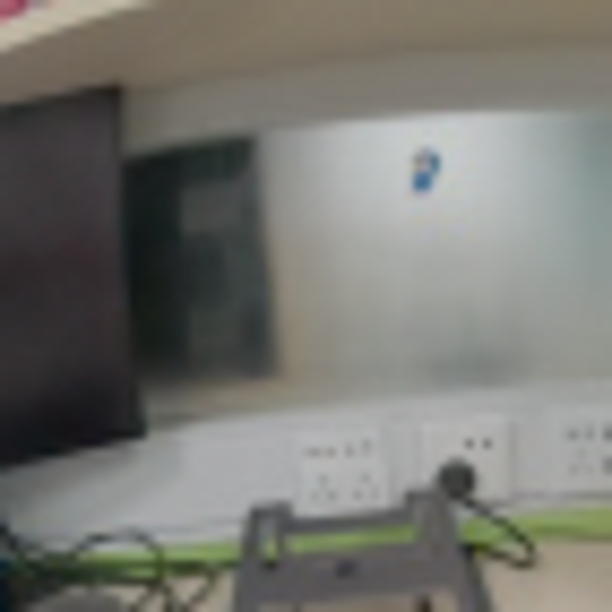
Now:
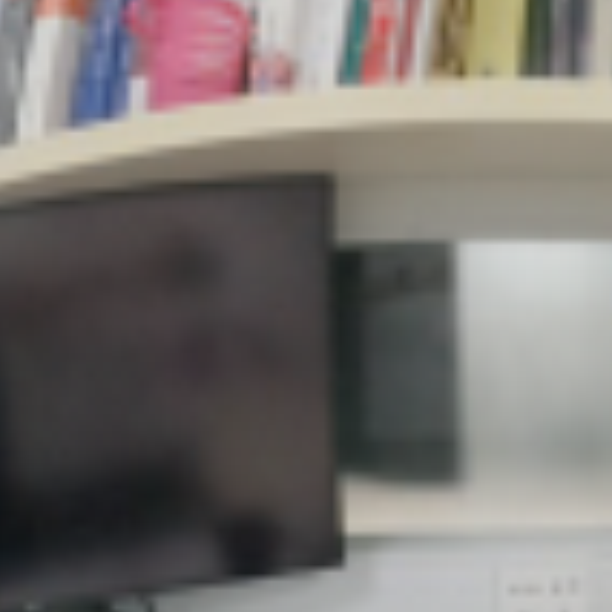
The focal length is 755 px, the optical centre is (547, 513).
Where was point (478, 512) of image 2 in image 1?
[285, 389]
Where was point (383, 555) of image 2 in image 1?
[188, 432]
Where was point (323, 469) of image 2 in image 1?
[122, 350]
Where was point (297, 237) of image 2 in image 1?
[92, 145]
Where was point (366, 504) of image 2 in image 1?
[174, 385]
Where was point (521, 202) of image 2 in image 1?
[297, 87]
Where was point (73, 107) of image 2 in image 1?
out of view
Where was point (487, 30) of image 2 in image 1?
out of view
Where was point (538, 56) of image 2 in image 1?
out of view
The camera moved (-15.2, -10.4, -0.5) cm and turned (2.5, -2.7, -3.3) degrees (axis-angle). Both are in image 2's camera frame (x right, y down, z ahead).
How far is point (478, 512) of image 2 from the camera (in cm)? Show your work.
Same point in image 1: (285, 389)
Lens distortion: too large to triangulate
Depth by eye ≈ 69.3 cm
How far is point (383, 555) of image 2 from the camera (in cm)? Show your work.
Same point in image 1: (188, 432)
Lens distortion: too large to triangulate
Depth by eye ≈ 66.7 cm
